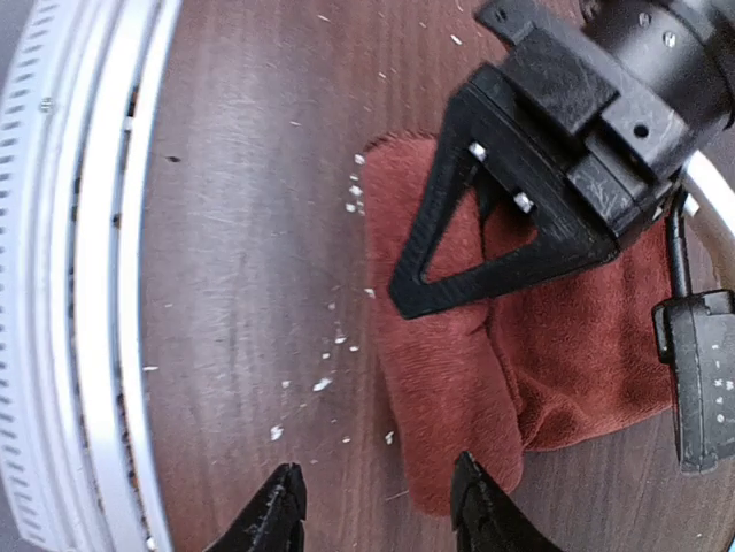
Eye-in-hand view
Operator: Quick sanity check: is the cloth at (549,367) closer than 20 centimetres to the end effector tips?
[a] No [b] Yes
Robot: b
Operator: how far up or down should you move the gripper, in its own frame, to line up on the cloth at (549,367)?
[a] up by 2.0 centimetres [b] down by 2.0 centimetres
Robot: b
